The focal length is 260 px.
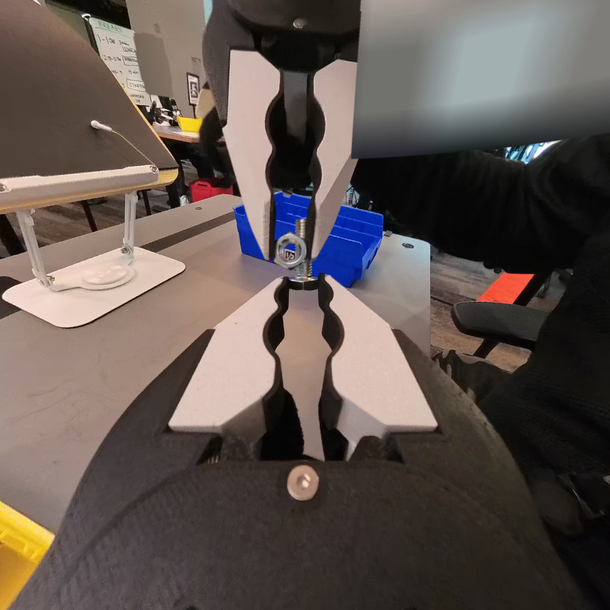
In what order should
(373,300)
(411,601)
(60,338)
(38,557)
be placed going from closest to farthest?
(411,601)
(38,557)
(60,338)
(373,300)

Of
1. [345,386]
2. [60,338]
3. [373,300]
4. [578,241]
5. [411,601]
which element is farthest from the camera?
[373,300]

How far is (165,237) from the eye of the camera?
0.62 metres

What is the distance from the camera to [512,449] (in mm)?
210

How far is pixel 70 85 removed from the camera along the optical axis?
37.3 centimetres

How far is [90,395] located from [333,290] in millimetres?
317

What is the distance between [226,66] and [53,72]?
451 mm

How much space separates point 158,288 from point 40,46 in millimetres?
369

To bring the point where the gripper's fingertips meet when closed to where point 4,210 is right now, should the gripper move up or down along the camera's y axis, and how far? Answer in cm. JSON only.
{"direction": "up", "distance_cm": 8.8}

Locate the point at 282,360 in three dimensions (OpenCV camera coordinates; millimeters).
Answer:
(-31, 77, 354)

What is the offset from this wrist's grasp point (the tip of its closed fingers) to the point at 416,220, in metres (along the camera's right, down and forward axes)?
(0.133, -0.086, 0.156)

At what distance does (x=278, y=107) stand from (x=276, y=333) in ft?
0.38

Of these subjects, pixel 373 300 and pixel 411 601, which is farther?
pixel 373 300

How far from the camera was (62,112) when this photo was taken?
13.82 inches

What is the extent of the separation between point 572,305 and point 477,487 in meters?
0.25

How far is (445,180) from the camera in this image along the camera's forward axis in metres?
0.27

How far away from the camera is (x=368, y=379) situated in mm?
75

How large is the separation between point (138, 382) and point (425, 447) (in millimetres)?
336

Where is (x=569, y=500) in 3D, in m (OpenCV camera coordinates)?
(0.161, 0.119, 0.156)

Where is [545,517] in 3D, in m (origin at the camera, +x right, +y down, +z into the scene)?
(0.151, 0.134, 0.161)

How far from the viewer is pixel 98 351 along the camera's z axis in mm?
330

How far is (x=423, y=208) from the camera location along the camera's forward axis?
294mm

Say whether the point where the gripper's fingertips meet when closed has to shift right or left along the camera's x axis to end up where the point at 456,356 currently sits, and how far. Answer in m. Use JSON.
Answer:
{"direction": "right", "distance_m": 0.231}

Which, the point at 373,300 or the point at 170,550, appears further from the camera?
the point at 373,300

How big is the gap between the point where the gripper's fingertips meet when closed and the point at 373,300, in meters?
0.37

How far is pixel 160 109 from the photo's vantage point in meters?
2.35

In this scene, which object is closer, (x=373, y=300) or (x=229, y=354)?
(x=229, y=354)
